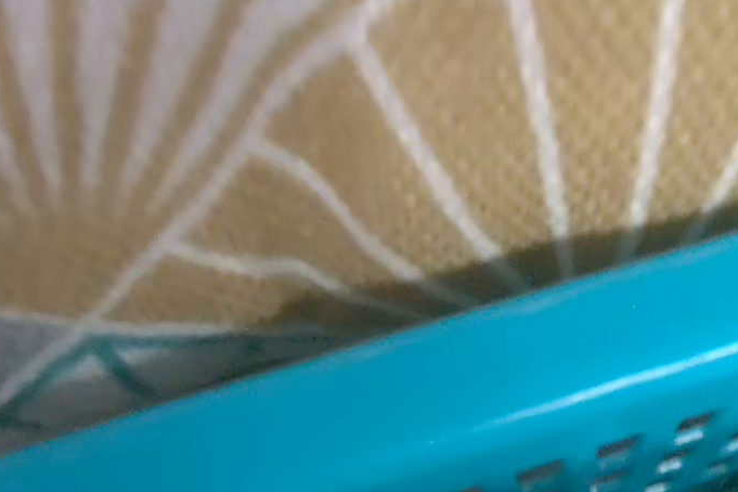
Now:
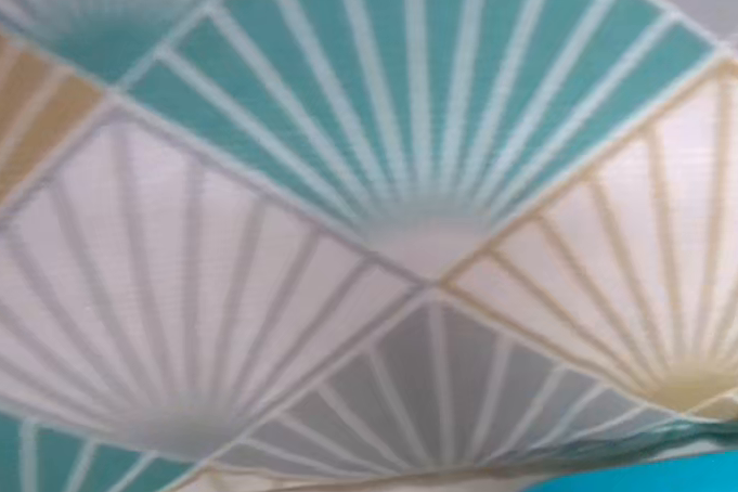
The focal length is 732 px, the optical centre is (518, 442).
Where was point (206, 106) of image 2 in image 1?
out of view
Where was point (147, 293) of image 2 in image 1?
out of view
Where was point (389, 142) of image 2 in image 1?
out of view
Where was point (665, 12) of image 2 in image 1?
out of view
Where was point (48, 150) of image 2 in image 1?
out of view
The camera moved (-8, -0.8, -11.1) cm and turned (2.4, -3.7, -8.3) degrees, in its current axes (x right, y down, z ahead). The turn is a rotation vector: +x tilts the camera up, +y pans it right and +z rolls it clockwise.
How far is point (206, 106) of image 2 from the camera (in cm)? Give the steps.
In image 1: out of view, so can't triangulate
Depth by eye ≈ 14.8 cm
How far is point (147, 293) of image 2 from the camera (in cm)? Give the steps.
In image 1: out of view, so can't triangulate
Depth by eye ≈ 15.8 cm
